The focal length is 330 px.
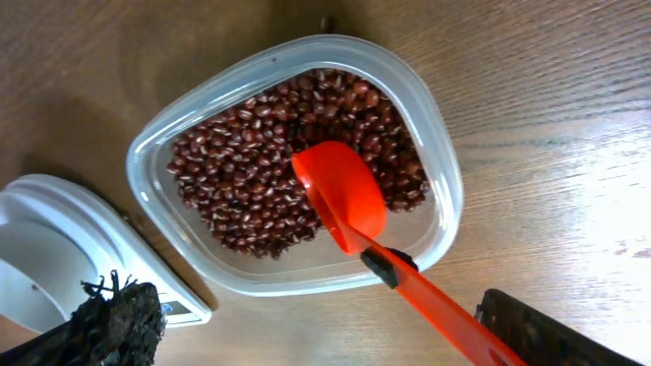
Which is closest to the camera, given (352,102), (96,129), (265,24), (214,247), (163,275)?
(352,102)

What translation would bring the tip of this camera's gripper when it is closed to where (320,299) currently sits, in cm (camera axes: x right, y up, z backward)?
(-0.1, -7.4, -21.0)

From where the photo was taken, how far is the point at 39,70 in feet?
0.82

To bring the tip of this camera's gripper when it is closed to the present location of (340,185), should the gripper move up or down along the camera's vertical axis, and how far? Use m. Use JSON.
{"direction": "up", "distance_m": 0.033}

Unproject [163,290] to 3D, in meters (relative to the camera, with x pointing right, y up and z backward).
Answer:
(-0.163, -0.111, -0.336)

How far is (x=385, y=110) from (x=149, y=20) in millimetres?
161

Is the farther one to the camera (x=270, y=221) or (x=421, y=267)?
(x=270, y=221)

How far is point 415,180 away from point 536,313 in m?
0.09

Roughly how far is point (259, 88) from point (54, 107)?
9.42 inches

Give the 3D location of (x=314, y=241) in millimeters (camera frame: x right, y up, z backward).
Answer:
(-5, -37, -205)

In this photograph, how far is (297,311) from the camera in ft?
1.07

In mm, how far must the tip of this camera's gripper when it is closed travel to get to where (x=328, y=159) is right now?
78

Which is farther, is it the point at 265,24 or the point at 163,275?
the point at 163,275

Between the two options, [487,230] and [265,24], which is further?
[487,230]

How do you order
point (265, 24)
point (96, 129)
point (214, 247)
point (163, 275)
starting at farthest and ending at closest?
point (163, 275) → point (96, 129) → point (214, 247) → point (265, 24)

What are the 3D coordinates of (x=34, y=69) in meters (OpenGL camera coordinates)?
(-0.222, 0.087, -0.251)

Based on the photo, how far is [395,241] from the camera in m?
0.17

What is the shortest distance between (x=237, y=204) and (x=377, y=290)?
149 mm

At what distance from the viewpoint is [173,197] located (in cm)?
19.1

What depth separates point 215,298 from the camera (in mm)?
356

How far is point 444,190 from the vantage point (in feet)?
0.43

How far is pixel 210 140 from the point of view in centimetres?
17.4

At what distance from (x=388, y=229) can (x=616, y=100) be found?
127 mm

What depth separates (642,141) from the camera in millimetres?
164

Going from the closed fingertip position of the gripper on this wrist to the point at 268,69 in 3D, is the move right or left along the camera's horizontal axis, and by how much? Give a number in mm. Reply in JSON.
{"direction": "left", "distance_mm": 20}

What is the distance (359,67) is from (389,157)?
58mm

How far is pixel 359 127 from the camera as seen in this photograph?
157 mm
